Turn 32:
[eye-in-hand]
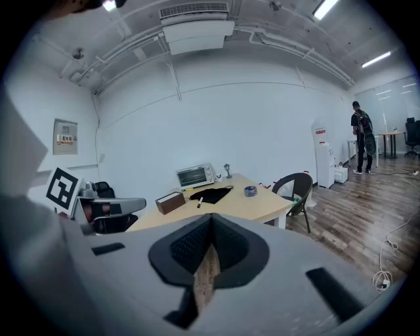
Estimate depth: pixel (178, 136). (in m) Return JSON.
{"answer_m": 1.37}

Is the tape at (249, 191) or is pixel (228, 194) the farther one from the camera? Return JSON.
{"answer": "pixel (228, 194)"}

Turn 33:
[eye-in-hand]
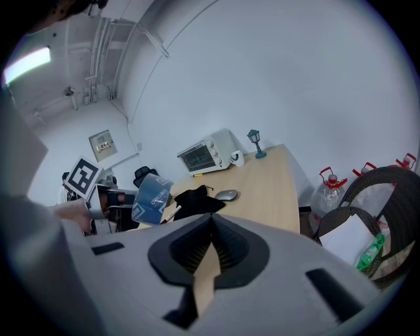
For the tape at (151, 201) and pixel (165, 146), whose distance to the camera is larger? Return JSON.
{"answer": "pixel (165, 146)"}

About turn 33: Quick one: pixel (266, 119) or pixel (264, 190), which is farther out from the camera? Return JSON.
{"answer": "pixel (266, 119)"}

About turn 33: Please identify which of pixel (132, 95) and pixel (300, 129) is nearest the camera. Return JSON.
{"answer": "pixel (300, 129)"}

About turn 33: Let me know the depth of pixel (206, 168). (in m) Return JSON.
{"answer_m": 0.76}

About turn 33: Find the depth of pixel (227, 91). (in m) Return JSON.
{"answer_m": 0.65}

